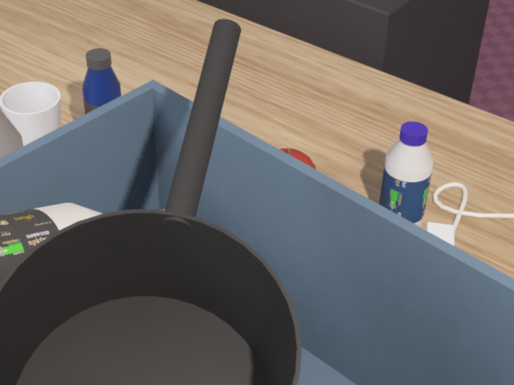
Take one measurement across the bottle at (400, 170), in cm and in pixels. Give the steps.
True size ≈ 5.3 cm
Opposite edges: (384, 168), (431, 176)
Size in pixels = √((431 − 384)² + (176 − 168)²) = 48 px
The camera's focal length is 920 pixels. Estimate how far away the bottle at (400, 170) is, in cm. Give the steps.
Distance from the camera = focal length × true size ÷ size in pixels = 920 × 5.3 ÷ 48 = 101.6 cm
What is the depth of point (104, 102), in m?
1.11
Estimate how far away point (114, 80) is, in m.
1.11
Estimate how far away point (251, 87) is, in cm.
131.3
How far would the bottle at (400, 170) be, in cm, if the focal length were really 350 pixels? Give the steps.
Distance from the camera = focal length × true size ÷ size in pixels = 350 × 5.3 ÷ 48 = 38.6 cm
